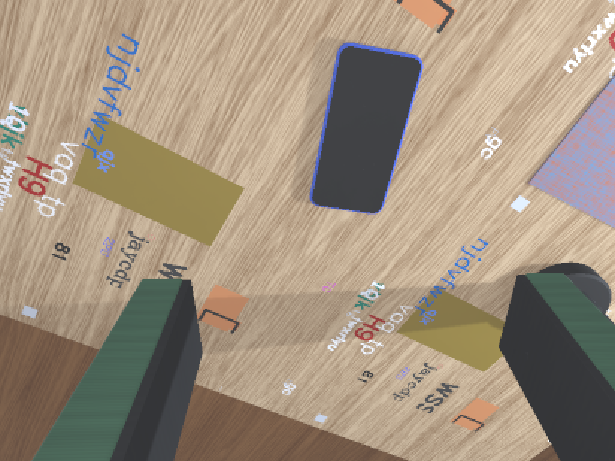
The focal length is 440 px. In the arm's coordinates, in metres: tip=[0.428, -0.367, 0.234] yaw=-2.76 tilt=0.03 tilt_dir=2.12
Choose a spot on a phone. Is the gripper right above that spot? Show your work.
Phone: at (363, 127)
Going straight down, the gripper lands at: (313, 59)
Gap right in the picture: about 0.041 m
Gap up in the picture: about -0.052 m
Picture right, in the arm's axes = (cos(yaw), sin(yaw)) = (cos(-2.76), sin(-2.76)) = (-0.928, -0.372)
Picture up, in the arm's axes = (-sin(yaw), cos(yaw)) = (0.372, -0.928)
Move = gap right * picture right + gap up * picture up = 0.041 * (-0.928, -0.372) + (-0.052) * (0.372, -0.928) = (-0.057, 0.033) m
Target = tip + move = (0.428, -0.367) + (-0.057, 0.033) = (0.371, -0.334) m
Length of the move = sqrt((-0.057)^2 + 0.033^2) = 0.066 m
Lined up (within 0.02 m)? 0.066 >= 0.02, so no
